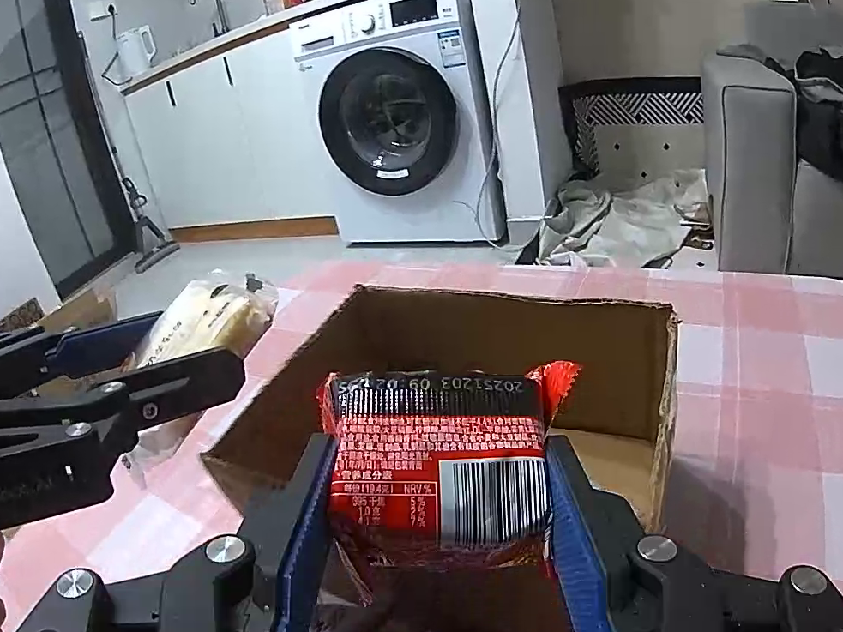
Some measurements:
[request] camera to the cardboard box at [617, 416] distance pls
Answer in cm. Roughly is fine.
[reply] 35
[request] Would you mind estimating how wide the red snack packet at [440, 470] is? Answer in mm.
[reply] 46
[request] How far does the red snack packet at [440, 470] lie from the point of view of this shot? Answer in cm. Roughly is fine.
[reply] 11
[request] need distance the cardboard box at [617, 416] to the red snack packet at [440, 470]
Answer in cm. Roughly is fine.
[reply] 27
